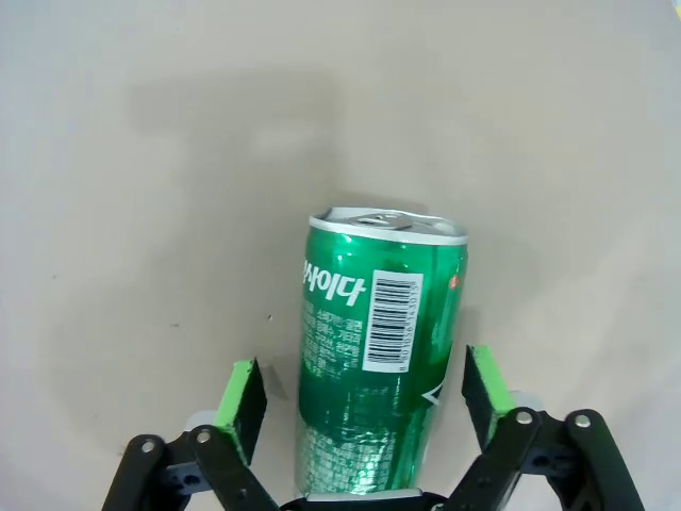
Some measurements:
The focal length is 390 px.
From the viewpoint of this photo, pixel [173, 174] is 13.1 cm away.
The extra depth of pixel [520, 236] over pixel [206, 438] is 5.2 cm.
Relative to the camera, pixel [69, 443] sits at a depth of 15.3 cm.
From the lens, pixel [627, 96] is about 14.3 cm away.
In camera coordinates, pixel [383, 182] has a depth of 14.1 cm.
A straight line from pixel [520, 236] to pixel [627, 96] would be 9.9 cm long.
